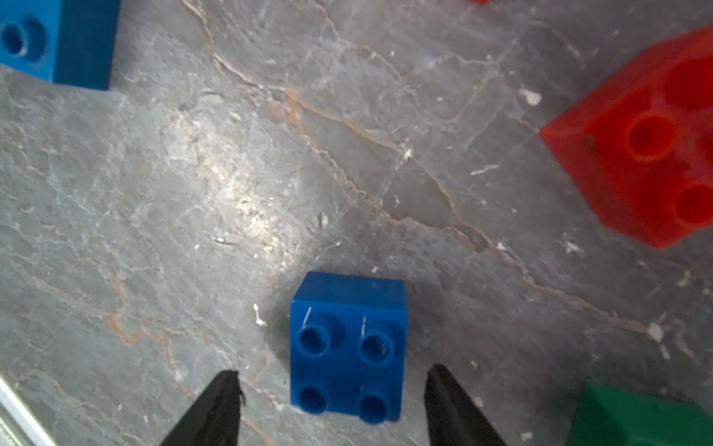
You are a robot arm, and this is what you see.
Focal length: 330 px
Query: closest to cam between the spot at pixel (204, 397) and the spot at pixel (138, 108)?
Result: spot at pixel (204, 397)
Query: What's the z-distance of the spot at pixel (286, 269) from the camera? (Unit: millimeters) Digits only.
Result: 108
Query: Give me the depth of the spot at pixel (702, 35). (Unit: millimeters) Digits only.
Result: 72
